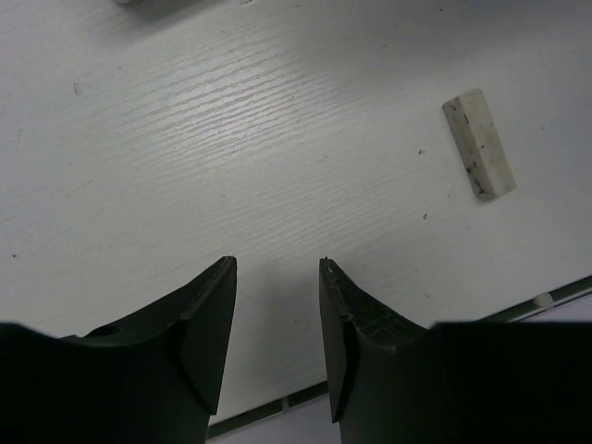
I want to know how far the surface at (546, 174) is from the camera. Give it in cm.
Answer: ~19.8 cm
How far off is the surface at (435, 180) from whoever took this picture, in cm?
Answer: ~19.8 cm
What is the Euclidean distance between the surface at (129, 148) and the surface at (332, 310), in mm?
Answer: ~155 mm
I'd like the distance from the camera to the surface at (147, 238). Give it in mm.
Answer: ~201 mm
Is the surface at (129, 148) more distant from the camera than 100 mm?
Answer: yes
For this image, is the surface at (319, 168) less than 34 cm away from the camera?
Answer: yes
